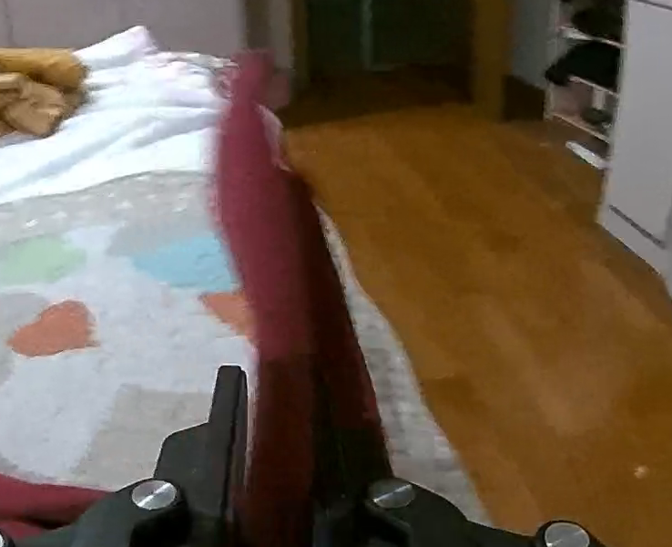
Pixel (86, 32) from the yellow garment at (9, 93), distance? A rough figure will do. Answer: I get 1.26 m.
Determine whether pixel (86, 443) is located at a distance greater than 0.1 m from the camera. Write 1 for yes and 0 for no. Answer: 1
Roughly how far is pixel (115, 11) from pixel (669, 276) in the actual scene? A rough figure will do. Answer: It comes to 1.92 m.
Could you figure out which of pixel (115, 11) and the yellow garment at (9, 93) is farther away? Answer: Pixel (115, 11), I'd say.
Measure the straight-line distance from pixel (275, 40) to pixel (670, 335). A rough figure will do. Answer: Roughly 2.10 m.
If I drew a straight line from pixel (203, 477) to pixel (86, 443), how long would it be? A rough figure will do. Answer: The distance is about 0.22 m.
